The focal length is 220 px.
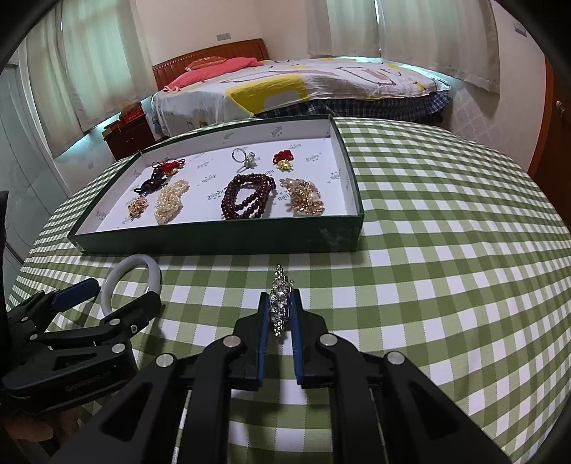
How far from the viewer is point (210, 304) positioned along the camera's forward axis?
0.14m

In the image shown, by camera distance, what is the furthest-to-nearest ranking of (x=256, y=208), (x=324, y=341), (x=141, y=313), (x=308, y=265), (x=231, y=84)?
(x=231, y=84)
(x=256, y=208)
(x=308, y=265)
(x=141, y=313)
(x=324, y=341)

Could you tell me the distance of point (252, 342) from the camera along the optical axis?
0.267 ft

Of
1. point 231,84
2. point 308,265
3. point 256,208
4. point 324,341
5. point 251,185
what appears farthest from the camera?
point 231,84

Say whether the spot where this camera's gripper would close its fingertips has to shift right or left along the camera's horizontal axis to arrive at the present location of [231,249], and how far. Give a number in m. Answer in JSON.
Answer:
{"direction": "left", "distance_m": 0.035}

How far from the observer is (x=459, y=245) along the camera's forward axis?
13.4cm

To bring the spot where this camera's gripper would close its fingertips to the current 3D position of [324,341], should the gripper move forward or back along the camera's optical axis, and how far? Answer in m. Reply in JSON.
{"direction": "back", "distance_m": 0.053}

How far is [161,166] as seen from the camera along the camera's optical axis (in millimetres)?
271

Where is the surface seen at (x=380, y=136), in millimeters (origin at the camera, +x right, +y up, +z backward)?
(152, 161, -268)

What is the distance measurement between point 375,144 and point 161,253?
289 mm

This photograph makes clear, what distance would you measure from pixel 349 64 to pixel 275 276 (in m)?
1.36

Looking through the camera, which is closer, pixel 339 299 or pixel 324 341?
pixel 324 341

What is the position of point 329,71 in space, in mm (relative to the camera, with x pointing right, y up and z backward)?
(188, 630, -591)

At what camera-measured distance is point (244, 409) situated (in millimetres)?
92

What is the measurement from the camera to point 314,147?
25.8 cm

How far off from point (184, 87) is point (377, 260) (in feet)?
6.48

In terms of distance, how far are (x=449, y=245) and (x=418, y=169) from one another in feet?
0.39

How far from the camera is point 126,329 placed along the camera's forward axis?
9.2 centimetres

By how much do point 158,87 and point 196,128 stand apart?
1752 mm

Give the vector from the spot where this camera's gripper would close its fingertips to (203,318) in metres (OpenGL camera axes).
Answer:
(-0.050, -0.011, -0.003)

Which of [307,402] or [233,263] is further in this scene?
[233,263]

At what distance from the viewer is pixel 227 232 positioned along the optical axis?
0.14 m

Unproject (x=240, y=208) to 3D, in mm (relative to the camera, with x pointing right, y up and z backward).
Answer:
(-31, 30, -175)

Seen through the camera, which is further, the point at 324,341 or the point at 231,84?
the point at 231,84

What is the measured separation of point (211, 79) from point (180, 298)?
1.85 meters

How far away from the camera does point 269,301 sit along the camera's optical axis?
0.11m

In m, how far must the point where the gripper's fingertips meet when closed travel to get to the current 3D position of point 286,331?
0.02
